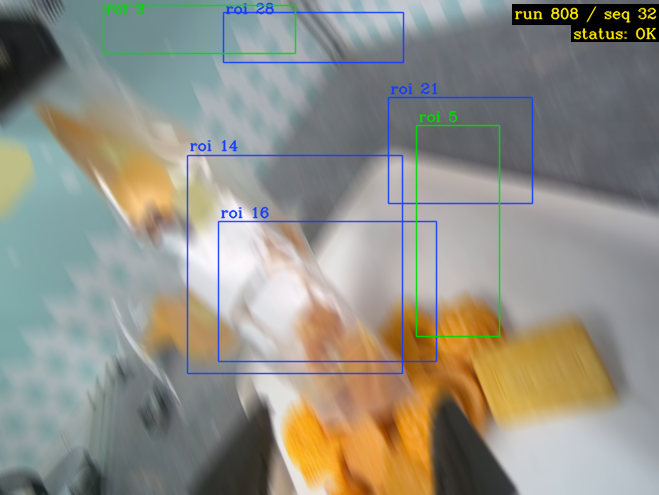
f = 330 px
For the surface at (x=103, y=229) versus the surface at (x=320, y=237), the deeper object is the surface at (x=103, y=229).
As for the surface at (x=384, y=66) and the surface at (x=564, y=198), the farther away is the surface at (x=384, y=66).
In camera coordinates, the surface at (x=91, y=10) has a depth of 19.8 inches.
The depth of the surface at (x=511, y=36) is 12.3 inches.
